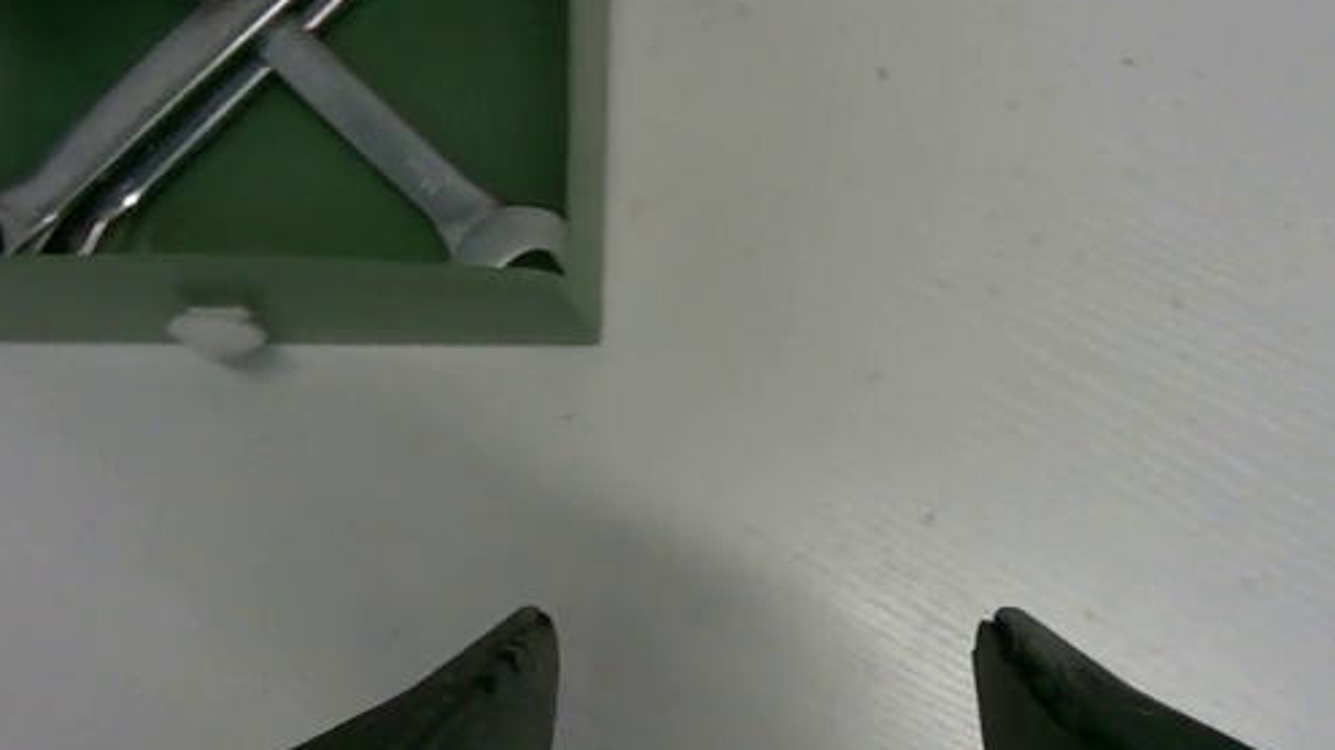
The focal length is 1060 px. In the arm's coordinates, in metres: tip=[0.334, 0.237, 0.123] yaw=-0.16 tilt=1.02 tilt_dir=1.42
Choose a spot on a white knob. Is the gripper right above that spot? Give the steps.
White knob: pixel (222, 327)
Where the gripper would land: (772, 643)
Offset right in the picture ≈ -0.133 m
Offset up in the picture ≈ 0.075 m
Picture right, in the arm's axes = (cos(yaw), sin(yaw)) = (cos(-0.16), sin(-0.16)) = (0.987, -0.159)
Picture up, in the arm's axes = (-sin(yaw), cos(yaw)) = (0.159, 0.987)
Move = offset right * picture right + offset up * picture up = -0.133 * (0.987, -0.159) + 0.075 * (0.159, 0.987) = (-0.119, 0.095) m
New position = tip + move = (0.334, 0.237) + (-0.119, 0.095) = (0.215, 0.332) m
Distance to move = sqrt((-0.119)^2 + 0.095^2) = 0.152 m
Lined up (within 0.02 m)? 0.152 >= 0.02, so no
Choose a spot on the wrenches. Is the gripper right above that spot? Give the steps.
Wrenches: pixel (281, 39)
Where the gripper would land: (772, 643)
Offset right in the picture ≈ -0.135 m
Offset up in the picture ≈ 0.166 m
Picture right, in the arm's axes = (cos(yaw), sin(yaw)) = (cos(-0.16), sin(-0.16)) = (0.987, -0.159)
Picture up, in the arm's axes = (-sin(yaw), cos(yaw)) = (0.159, 0.987)
Move = offset right * picture right + offset up * picture up = -0.135 * (0.987, -0.159) + 0.166 * (0.159, 0.987) = (-0.107, 0.185) m
New position = tip + move = (0.334, 0.237) + (-0.107, 0.185) = (0.227, 0.422) m
Distance to move = sqrt((-0.107)^2 + 0.185^2) = 0.214 m
Lined up (within 0.02 m)? 0.214 >= 0.02, so no
